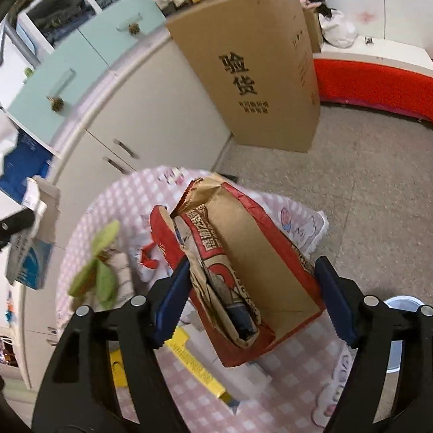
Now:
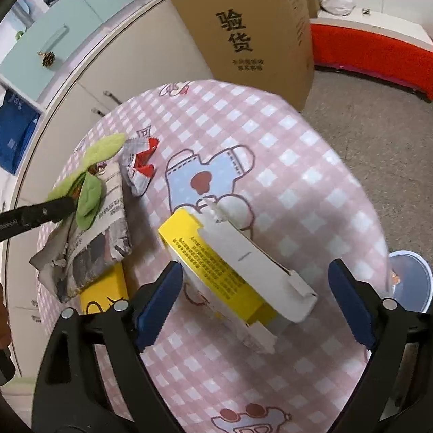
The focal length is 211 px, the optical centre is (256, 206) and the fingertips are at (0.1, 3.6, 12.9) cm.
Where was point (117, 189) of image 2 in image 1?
[127, 283]
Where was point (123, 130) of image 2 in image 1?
[130, 210]
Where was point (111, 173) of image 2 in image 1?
[121, 265]
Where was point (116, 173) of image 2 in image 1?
[125, 266]
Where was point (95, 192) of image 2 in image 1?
[109, 281]
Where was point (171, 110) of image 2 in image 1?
[169, 201]
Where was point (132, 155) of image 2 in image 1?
[137, 246]
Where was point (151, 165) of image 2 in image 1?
[155, 260]
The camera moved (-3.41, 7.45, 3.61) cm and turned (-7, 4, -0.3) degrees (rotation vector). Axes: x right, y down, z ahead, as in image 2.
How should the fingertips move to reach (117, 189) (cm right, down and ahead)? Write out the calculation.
Same point in image 1: (127, 283)
Lens distortion: too large to triangulate
Estimated depth ≈ 14.9 cm
Right of the camera ≈ -11.8 cm
Down from the camera ≈ -1.4 cm
From the fingertips = (right, down, depth) − fingertips = (-11.8, -1.4, 14.9) − (0.1, 3.6, 12.9) = (-11.9, -5.0, 2.0) cm
Is that point where the fingertips would close? no
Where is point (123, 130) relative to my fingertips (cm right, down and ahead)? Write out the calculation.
Same point in image 1: (130, 210)
Lens distortion: too large to triangulate
Estimated depth ≈ 23.2 cm
Right of the camera ≈ -18.2 cm
Down from the camera ≈ -10.4 cm
From the fingertips = (right, down, depth) − fingertips = (-18.2, -10.4, 23.2) − (0.1, 3.6, 12.9) = (-18.3, -14.0, 10.3) cm
Is that point where the fingertips would close? no
